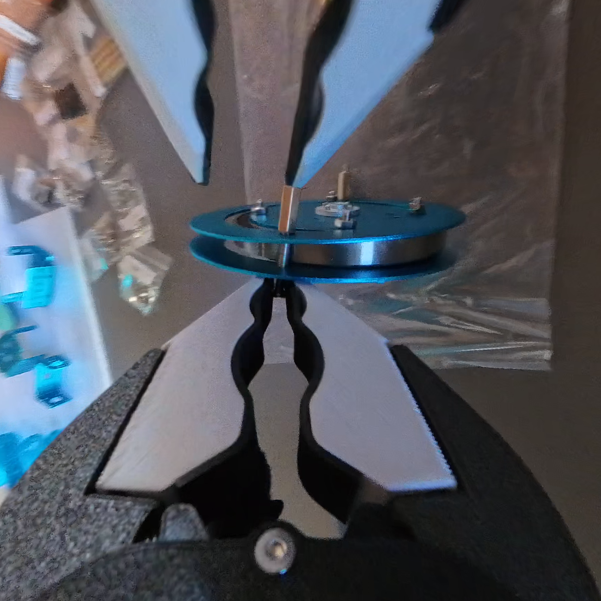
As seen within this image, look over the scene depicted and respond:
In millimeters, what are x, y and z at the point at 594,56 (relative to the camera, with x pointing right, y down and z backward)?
(128, -107, -175)

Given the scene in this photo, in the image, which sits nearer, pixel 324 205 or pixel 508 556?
pixel 508 556

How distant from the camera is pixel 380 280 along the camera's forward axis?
0.407ft

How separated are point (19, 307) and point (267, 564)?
0.447 m

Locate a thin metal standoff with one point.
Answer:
[289, 209]

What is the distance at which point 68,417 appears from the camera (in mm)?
379

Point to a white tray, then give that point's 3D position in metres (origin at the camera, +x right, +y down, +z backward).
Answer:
(64, 240), at (-0.223, -0.055, -0.337)

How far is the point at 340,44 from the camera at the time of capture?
0.087 metres

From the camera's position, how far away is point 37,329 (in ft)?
1.235

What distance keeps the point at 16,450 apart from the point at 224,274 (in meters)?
0.377

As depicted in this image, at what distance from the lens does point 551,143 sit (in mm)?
186

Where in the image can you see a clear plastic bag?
(487, 154)

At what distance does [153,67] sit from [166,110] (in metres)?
0.013

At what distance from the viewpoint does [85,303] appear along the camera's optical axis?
34.0 centimetres

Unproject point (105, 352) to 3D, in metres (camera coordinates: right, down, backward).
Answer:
(-0.189, 0.051, -0.344)

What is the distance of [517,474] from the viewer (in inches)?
2.65

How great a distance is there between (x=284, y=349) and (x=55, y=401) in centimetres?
26.7

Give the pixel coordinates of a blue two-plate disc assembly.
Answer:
[366, 219]

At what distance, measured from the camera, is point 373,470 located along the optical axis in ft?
0.217
